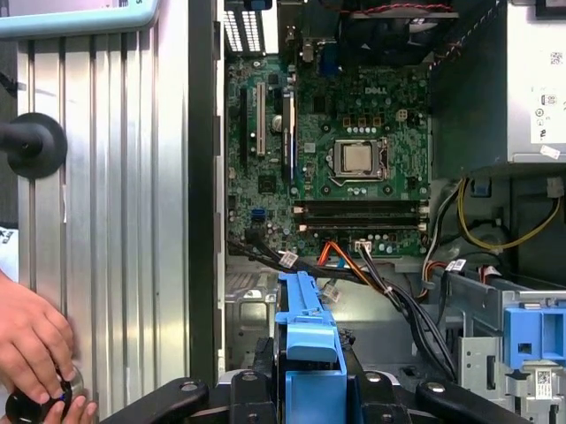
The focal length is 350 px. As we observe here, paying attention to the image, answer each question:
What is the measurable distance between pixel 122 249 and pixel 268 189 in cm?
20.2

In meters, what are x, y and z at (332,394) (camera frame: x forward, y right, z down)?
(0.119, 0.017, 0.061)

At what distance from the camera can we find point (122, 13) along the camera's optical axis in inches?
15.78

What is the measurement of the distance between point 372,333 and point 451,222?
0.171 m

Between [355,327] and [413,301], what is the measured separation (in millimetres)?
104

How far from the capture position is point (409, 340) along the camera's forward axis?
442 mm

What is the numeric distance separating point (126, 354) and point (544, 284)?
48.1 centimetres

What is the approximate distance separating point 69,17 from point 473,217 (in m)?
0.543

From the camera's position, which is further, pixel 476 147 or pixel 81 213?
pixel 81 213

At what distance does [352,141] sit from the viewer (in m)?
0.418

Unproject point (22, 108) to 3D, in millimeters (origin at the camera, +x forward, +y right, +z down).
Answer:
(442, -333, -138)

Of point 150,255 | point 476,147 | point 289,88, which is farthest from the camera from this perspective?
point 150,255

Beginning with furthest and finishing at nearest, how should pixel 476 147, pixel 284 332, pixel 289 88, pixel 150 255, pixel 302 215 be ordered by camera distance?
pixel 150 255
pixel 302 215
pixel 289 88
pixel 476 147
pixel 284 332

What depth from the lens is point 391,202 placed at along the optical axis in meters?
0.419

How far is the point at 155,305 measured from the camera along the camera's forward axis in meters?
0.443

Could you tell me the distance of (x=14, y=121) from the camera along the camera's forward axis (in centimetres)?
43.5

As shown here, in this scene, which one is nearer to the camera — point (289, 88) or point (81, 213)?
point (289, 88)

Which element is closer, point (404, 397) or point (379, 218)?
point (404, 397)

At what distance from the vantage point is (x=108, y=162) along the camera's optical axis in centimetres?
44.2

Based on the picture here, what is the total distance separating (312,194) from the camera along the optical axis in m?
0.423

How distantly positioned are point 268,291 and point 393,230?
0.194 metres

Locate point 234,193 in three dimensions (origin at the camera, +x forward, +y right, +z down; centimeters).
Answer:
(42.2, -5.8, -2.7)

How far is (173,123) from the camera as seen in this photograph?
0.440m
